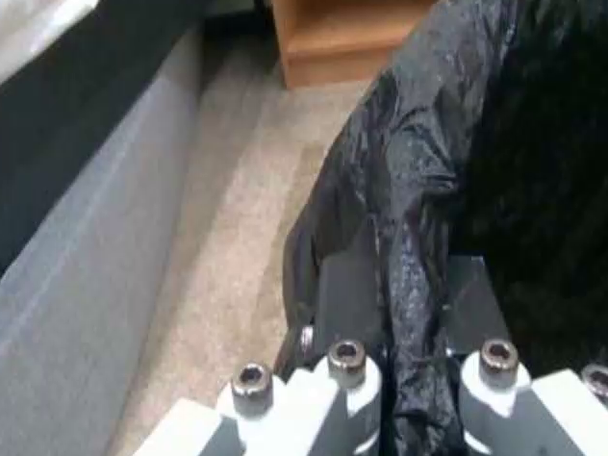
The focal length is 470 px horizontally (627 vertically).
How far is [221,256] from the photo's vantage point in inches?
28.91

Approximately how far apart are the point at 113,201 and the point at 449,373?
0.565 metres

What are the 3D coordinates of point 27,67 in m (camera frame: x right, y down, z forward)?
(-0.266, -0.116, 0.492)

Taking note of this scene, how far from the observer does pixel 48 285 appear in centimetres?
47.7

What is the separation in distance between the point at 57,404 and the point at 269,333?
0.777ft

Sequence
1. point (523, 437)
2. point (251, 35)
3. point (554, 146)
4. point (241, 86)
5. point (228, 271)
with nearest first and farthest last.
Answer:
point (523, 437)
point (554, 146)
point (228, 271)
point (241, 86)
point (251, 35)

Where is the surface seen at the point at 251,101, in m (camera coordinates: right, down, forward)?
(-0.112, -0.209, 1.067)

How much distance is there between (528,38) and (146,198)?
0.617 m

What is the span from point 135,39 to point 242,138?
1.012 feet

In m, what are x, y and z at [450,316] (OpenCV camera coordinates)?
(0.033, 0.015, 0.104)

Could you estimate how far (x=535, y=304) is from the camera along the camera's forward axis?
205 mm

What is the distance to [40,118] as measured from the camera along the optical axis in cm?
51.4

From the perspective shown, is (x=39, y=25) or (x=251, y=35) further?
(x=251, y=35)

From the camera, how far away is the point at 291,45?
1047mm

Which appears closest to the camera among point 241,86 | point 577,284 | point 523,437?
point 523,437

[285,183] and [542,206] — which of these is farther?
[285,183]

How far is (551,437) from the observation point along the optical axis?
7.1 centimetres

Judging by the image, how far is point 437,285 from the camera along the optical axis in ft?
0.340

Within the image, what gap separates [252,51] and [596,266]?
1146 millimetres

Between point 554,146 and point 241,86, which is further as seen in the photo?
point 241,86

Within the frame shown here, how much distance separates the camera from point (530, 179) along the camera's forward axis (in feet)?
0.579

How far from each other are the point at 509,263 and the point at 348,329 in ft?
0.411

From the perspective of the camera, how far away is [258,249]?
0.725 m
